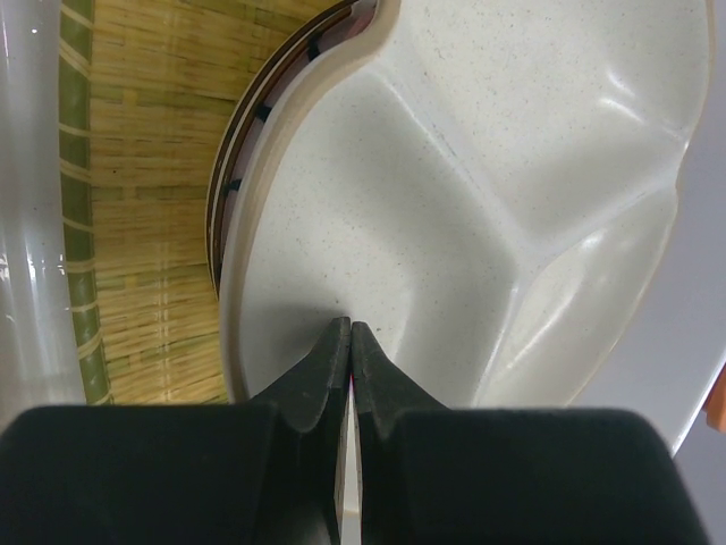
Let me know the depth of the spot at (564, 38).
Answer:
approx. 7.0 inches
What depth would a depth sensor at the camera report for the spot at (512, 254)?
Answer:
approx. 6.9 inches
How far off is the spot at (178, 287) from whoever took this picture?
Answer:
approx. 7.4 inches
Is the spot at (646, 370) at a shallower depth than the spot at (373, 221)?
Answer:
no
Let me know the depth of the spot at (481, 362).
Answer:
approx. 7.1 inches
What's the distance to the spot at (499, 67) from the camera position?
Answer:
approx. 6.6 inches
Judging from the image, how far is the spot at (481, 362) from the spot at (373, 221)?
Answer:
approx. 3.0 inches
